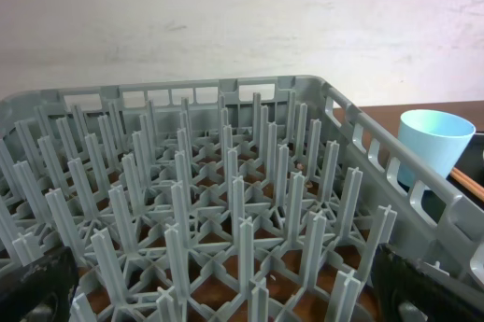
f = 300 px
Q: Sideways direction to move the gripper away from the cup @ [434, 143]?
A: Left
Q: If the robot picked up the brown wooden chopstick @ [482, 194] and carried it over to the cup @ [434, 143], would it move up or down in the image?
A: Up
Q: The camera is staying still. Which way should the brown wooden chopstick @ [482, 194] move so it's centred from side to side in the photo?
A: Left
Q: If the camera-carrying gripper advances 40cm, do the fingertips travel past the point even with the brown wooden chopstick @ [482, 194]? True or false?
A: True
